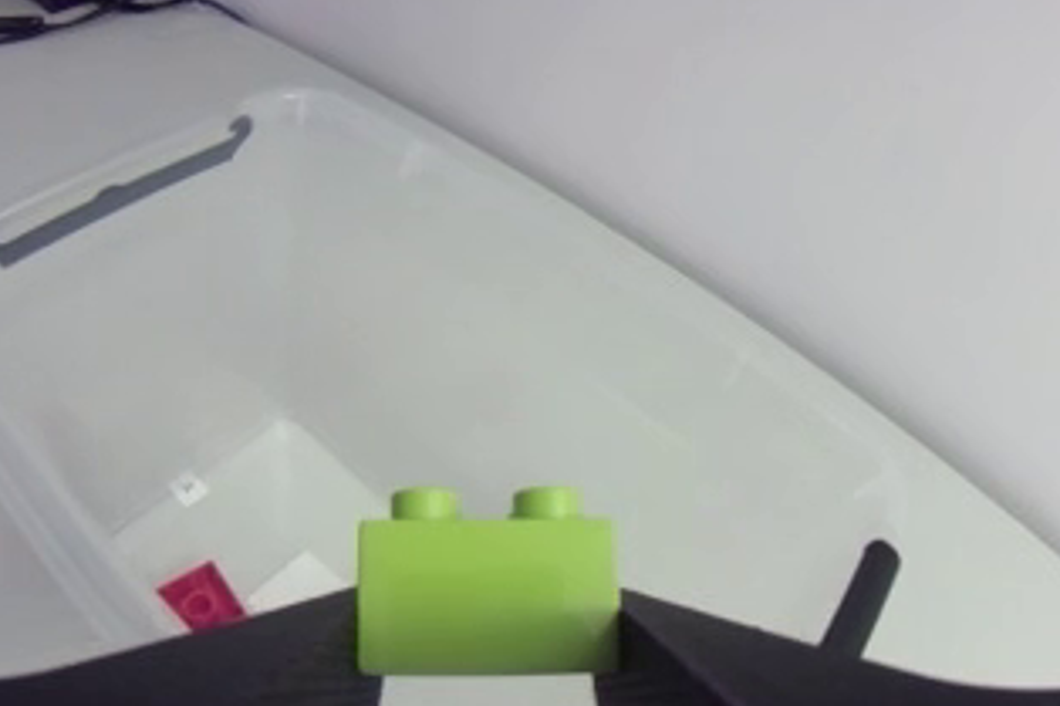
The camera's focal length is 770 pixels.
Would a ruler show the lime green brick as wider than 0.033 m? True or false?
False.
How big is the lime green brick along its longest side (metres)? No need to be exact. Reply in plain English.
close to 0.03 m
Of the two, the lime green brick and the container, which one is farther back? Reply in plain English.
The container, by depth.
